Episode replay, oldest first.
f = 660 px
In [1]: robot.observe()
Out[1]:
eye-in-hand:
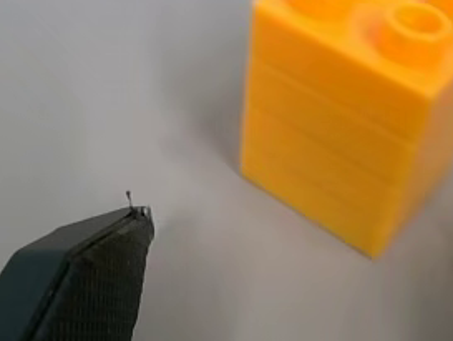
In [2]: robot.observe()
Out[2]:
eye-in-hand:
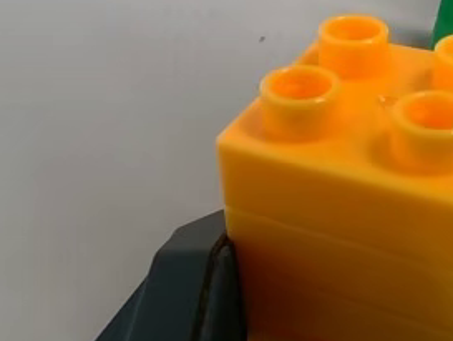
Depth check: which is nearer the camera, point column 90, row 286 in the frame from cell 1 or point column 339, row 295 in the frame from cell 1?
point column 90, row 286 in the frame from cell 1
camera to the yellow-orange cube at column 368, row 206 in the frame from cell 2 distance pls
7.2 cm
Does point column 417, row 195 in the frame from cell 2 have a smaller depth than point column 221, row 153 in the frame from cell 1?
yes
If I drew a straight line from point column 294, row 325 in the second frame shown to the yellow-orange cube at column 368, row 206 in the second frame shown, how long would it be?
2.5 cm
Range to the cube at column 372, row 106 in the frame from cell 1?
9.4 cm
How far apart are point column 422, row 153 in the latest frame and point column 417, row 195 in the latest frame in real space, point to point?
0.5 cm
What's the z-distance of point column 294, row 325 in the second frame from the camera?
9.0 cm
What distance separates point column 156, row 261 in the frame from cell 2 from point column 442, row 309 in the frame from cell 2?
3.6 cm
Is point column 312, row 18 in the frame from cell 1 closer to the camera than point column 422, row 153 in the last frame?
no
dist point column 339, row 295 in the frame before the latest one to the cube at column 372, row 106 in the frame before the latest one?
3.4 cm
